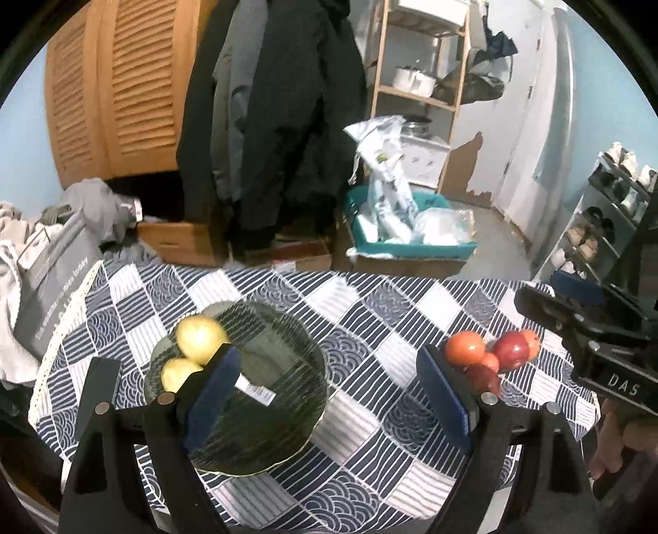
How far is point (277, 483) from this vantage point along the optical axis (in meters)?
0.216

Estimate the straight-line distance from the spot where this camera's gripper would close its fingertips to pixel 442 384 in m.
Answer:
0.066

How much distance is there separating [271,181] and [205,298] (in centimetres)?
32.5

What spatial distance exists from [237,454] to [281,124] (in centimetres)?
59.4

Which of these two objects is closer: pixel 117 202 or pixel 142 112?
pixel 142 112

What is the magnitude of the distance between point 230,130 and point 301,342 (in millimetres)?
490

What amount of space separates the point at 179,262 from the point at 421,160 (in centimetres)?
96.5

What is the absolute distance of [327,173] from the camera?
24.85 inches

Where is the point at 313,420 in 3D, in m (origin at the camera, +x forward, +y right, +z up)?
(0.247, -0.015, -0.159)

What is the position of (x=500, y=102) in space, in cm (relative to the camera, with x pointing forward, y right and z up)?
(110.3, 119.4, 120.5)

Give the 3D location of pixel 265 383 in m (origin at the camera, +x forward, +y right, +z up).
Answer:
(0.319, -0.085, -0.147)

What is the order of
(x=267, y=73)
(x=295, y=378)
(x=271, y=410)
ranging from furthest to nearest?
(x=267, y=73), (x=295, y=378), (x=271, y=410)

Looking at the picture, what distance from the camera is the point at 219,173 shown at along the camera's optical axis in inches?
22.14

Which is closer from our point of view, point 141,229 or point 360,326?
point 360,326

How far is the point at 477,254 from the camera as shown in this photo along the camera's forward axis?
124.7cm

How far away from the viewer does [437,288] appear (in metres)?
0.451

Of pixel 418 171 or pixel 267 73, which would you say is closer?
pixel 267 73

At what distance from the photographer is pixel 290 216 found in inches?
29.77

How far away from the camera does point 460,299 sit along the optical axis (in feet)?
1.472

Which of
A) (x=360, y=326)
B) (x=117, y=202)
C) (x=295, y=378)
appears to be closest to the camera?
(x=295, y=378)

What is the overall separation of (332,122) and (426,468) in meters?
0.701

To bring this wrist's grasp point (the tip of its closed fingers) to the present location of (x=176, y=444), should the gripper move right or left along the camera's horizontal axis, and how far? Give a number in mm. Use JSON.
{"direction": "left", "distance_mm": 43}

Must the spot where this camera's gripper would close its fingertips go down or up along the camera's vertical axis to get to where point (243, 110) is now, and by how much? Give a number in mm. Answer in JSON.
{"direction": "up", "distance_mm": 409}

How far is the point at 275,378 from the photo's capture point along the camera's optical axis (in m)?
0.325

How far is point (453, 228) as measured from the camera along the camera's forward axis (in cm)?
64.4

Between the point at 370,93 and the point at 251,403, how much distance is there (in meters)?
0.863

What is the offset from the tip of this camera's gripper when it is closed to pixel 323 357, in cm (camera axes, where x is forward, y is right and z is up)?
(17.4, -0.4, -6.5)
